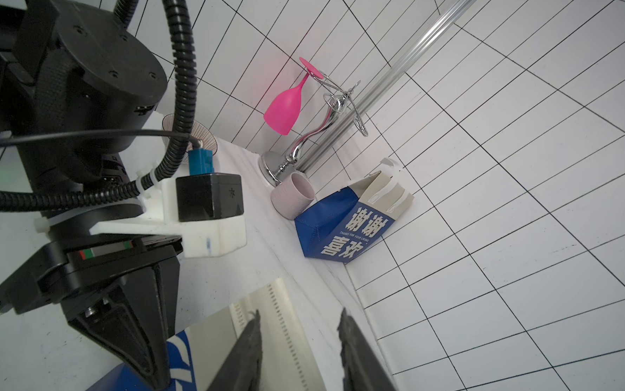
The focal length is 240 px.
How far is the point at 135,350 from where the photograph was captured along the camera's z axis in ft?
0.516

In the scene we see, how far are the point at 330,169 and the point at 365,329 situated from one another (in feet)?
1.641

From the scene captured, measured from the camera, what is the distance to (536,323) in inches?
19.02

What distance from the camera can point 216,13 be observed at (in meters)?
0.492

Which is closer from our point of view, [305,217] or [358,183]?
[358,183]

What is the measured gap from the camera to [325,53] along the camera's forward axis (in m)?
0.659

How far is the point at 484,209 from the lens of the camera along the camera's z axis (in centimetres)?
57.0

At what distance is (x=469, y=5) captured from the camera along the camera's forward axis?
0.688 m

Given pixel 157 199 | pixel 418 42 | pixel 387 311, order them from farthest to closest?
1. pixel 418 42
2. pixel 387 311
3. pixel 157 199

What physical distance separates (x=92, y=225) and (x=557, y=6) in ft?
3.004

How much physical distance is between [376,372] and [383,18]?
0.786 meters

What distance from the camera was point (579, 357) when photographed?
444mm

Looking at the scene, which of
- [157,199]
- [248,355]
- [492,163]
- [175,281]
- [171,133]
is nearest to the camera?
[248,355]

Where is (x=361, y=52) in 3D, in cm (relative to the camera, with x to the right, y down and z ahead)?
(14.0, -39.0, 69.9)

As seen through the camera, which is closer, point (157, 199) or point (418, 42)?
point (157, 199)

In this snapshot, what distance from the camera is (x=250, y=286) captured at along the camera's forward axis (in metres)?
0.445

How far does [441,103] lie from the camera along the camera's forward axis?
2.239ft

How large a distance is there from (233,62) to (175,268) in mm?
546

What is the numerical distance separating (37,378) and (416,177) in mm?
760

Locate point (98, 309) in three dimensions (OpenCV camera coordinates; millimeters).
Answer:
(-152, 76, 158)

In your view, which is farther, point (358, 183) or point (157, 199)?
point (358, 183)

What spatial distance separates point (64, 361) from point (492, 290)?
2.345 feet

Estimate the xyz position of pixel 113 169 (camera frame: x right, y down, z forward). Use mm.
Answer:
(-161, -19, 181)
